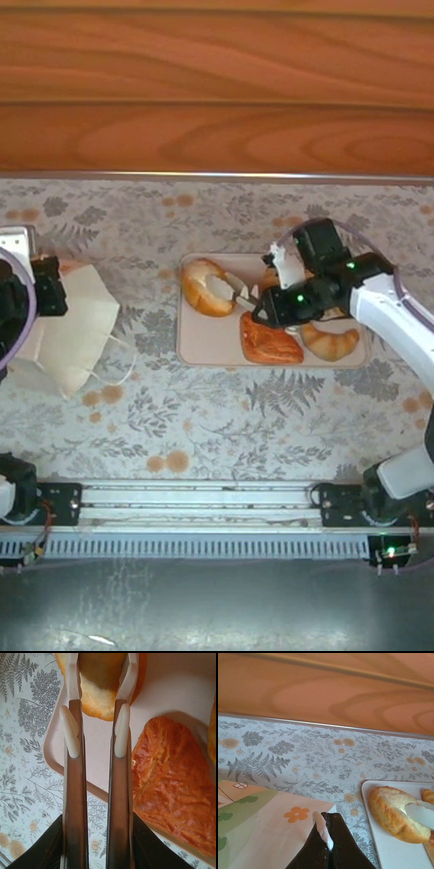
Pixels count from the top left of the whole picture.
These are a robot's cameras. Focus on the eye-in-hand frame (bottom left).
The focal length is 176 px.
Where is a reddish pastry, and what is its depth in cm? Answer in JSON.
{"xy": [173, 788], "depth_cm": 15.6}
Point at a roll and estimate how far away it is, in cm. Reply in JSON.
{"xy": [99, 695], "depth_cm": 15.7}
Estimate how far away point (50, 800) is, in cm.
27.6
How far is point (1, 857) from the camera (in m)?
0.333
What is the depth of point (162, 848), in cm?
5.8
